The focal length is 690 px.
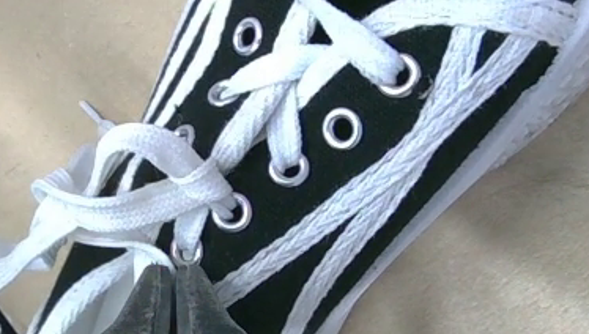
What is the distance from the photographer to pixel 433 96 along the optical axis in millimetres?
138

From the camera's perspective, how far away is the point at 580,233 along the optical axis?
176 mm

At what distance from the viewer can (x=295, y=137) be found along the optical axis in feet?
0.49

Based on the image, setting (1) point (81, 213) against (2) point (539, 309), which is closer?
(1) point (81, 213)

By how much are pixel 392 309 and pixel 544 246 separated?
1.80 inches

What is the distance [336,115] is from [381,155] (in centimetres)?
1.2

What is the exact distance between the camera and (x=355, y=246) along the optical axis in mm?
147

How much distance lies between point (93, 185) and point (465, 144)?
0.08 meters

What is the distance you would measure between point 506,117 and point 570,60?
0.050 feet

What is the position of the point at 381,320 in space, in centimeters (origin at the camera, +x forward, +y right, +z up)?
(20.6, 2.5, -4.6)

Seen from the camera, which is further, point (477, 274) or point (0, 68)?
point (0, 68)

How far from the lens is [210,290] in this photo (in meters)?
0.12

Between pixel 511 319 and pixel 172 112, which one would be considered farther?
pixel 511 319

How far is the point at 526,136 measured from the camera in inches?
6.20

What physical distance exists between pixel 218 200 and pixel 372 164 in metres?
0.03

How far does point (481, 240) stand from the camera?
0.19 m

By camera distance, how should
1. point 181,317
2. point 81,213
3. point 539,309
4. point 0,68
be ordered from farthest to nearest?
1. point 0,68
2. point 539,309
3. point 81,213
4. point 181,317

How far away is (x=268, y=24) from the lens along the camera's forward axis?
15.5cm

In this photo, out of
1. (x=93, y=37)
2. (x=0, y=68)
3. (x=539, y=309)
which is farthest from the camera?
(x=0, y=68)

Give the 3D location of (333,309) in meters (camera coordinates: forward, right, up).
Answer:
(0.158, 0.008, -0.033)

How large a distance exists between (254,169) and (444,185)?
40mm

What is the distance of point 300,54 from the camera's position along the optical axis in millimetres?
149

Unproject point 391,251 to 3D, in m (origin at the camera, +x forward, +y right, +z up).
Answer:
(0.156, 0.021, -0.019)
